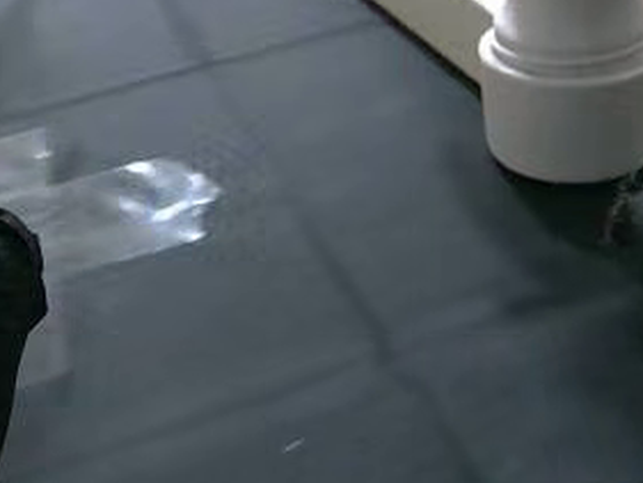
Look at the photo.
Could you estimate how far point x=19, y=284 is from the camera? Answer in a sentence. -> It's about 9 cm away.
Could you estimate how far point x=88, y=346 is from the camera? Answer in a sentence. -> It's about 25 cm away.
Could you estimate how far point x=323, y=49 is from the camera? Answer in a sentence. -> It's about 37 cm away.
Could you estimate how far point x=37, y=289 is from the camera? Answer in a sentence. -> It's about 10 cm away.
